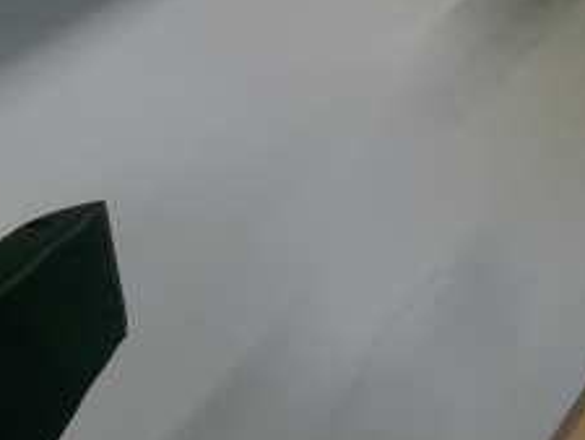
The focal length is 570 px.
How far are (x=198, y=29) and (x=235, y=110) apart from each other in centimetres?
4.1

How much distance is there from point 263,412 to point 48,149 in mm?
103

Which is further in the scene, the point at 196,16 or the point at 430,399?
the point at 196,16

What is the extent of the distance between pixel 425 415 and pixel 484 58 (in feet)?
0.41

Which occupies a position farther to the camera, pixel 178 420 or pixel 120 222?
pixel 120 222

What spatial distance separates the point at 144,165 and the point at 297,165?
45mm

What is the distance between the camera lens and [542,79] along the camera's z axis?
183mm

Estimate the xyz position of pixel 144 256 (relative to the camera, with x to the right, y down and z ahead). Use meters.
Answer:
(-0.039, 0.010, 0.153)

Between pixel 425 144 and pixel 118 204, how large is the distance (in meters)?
0.09

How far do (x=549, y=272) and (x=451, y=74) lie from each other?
0.08 meters

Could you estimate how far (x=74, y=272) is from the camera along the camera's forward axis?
87mm

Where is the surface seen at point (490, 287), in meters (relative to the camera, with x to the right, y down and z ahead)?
(0.052, 0.018, 0.143)

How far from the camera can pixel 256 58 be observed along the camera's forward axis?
19.4 centimetres

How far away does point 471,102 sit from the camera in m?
0.18

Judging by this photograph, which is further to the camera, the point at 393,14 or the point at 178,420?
the point at 393,14

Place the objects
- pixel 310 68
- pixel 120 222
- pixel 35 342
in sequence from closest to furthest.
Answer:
pixel 35 342 < pixel 120 222 < pixel 310 68

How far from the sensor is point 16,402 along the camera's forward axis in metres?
0.07

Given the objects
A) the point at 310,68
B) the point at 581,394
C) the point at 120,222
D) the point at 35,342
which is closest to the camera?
the point at 35,342

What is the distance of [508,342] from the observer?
135 millimetres

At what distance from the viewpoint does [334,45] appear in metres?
0.20

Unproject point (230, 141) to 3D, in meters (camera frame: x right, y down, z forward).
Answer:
(-0.018, -0.023, 0.174)

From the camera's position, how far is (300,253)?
0.15 metres

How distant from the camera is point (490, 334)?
13.6 cm
